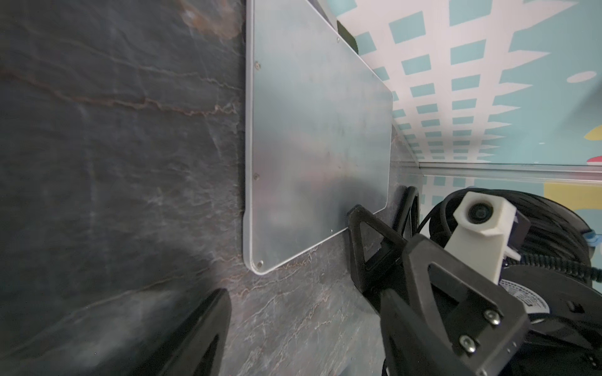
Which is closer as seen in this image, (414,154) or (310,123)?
(310,123)

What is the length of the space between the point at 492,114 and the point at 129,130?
0.462 m

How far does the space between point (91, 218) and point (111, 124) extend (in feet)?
0.088

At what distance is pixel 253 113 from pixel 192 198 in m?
0.048

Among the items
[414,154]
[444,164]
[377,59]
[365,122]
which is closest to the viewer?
[365,122]

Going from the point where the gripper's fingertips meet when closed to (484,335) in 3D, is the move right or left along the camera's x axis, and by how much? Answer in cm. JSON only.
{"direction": "right", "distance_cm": 10.7}

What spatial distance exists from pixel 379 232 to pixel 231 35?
170mm

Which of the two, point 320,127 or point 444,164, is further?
point 444,164

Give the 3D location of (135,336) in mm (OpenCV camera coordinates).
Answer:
(-57, 49, 71)

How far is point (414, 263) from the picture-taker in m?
0.125

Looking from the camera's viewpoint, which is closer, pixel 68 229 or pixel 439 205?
pixel 68 229

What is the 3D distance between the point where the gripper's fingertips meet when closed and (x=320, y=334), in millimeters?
116

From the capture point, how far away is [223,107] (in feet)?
0.301

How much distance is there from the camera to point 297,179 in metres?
0.137

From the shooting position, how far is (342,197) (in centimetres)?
19.3

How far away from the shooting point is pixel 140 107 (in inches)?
2.71

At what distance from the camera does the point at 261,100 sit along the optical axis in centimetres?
10.9

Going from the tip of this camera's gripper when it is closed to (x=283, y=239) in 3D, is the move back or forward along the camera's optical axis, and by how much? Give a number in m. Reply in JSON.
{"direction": "forward", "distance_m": 0.034}

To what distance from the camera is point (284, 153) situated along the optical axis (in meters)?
0.126

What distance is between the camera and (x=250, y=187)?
0.347ft

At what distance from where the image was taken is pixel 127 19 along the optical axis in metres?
0.064

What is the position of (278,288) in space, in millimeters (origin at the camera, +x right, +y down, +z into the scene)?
(-16, 62, 131)

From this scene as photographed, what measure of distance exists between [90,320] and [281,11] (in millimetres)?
148

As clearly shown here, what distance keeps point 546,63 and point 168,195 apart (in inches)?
14.68

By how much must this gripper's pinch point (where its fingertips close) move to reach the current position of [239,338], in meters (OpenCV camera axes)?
(-0.033, 0.025, 0.013)

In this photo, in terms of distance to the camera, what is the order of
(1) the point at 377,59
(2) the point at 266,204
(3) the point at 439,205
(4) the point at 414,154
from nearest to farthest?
(2) the point at 266,204
(1) the point at 377,59
(3) the point at 439,205
(4) the point at 414,154

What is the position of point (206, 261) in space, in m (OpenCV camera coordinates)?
(-0.042, 0.032, 0.090)
